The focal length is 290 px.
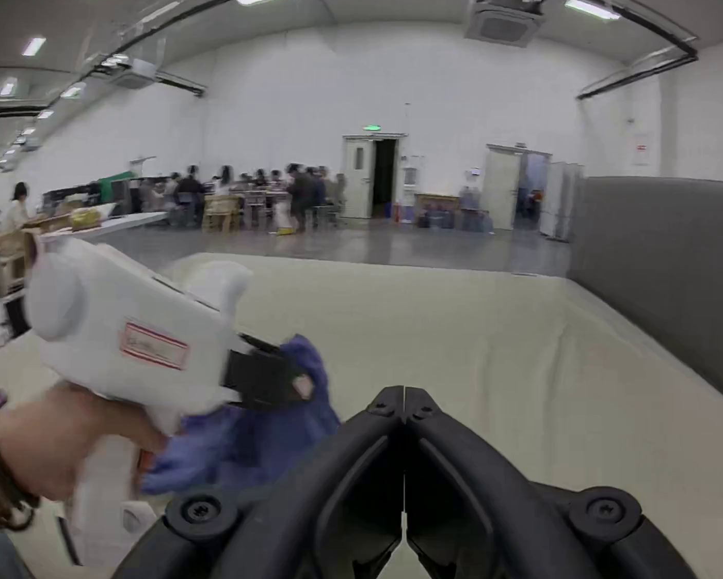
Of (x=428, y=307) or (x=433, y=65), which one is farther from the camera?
(x=433, y=65)

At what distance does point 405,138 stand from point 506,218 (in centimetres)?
318.9

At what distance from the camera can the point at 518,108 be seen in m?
5.542

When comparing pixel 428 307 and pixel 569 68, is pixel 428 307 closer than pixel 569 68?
Yes

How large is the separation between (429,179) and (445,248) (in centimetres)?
286.2

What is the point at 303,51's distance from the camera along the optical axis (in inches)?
234.89

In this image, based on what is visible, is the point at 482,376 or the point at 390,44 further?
the point at 390,44

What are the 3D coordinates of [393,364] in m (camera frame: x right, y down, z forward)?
(0.064, 0.158, 0.601)

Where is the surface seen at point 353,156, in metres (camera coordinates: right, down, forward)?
(-0.269, -3.249, 6.765)

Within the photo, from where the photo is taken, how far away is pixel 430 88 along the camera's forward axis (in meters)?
5.828

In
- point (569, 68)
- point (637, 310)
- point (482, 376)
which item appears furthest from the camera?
point (569, 68)

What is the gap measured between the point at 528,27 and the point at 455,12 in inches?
147.45

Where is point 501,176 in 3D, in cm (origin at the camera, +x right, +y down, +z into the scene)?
(336.6, -274.5, 623.8)

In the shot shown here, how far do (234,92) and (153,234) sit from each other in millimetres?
4549

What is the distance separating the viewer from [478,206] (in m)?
6.188

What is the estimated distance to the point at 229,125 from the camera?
691.7 cm

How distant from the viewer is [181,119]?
7025mm

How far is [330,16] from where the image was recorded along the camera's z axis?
507.9cm

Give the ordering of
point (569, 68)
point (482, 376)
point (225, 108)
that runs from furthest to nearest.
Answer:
point (225, 108)
point (569, 68)
point (482, 376)

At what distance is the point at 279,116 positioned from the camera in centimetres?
666.4

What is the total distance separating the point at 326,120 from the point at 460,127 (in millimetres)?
3333

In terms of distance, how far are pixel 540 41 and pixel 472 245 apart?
6119 millimetres

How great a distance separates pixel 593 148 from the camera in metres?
5.362
